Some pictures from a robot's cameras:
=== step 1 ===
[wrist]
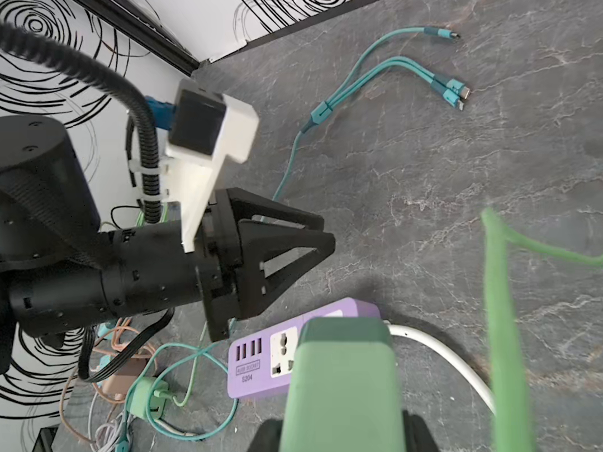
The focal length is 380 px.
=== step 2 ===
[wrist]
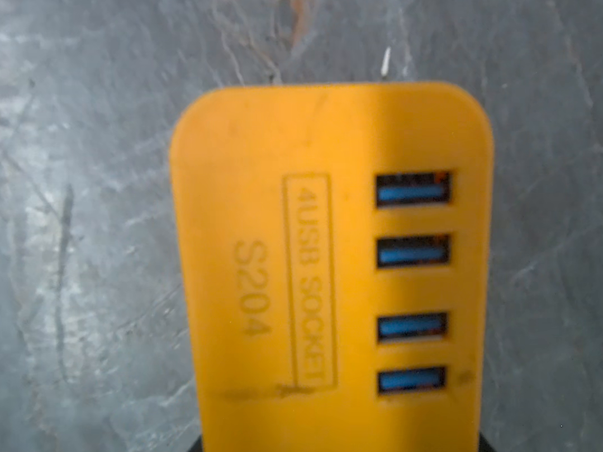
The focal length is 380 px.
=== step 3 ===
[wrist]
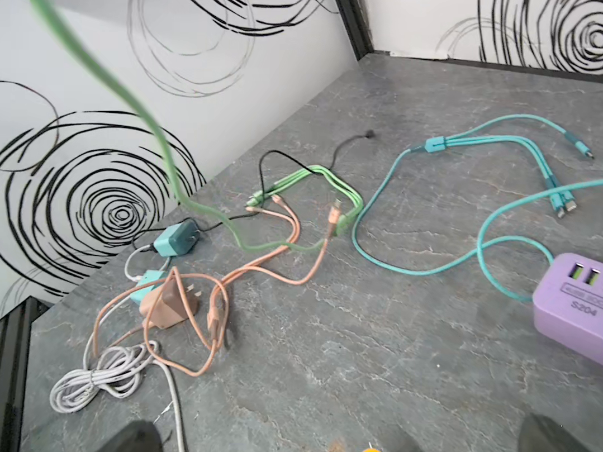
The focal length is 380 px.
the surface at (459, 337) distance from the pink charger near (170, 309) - 30 centimetres
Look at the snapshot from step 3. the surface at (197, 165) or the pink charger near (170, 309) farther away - The surface at (197, 165)
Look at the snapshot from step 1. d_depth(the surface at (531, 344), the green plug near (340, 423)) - 14 centimetres
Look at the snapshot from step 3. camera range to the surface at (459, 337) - 28 centimetres
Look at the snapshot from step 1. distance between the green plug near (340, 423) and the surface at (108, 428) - 60 centimetres
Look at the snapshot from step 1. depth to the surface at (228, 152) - 23 centimetres
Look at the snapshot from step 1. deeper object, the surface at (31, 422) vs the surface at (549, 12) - The surface at (31, 422)
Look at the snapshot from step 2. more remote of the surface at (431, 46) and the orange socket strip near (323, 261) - The surface at (431, 46)
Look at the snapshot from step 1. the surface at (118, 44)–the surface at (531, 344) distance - 85 centimetres
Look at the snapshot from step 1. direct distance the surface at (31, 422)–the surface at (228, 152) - 79 centimetres
